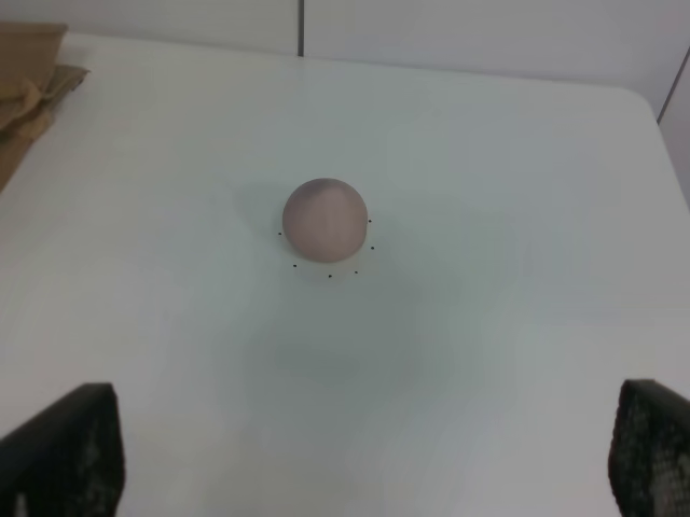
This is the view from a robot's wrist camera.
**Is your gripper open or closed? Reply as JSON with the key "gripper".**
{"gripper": "open"}

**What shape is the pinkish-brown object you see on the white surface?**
It is round, like a ball or dome.

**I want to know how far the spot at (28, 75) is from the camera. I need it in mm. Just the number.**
616

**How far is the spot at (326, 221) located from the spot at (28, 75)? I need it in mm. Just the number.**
341

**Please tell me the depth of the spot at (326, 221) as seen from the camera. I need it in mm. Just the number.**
483

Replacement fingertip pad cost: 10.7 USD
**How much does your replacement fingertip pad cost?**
The replacement fingertip pad costs 10.7 USD.

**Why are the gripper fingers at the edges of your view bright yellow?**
They aren't bright yellow; the gripper fingers you can see are black.

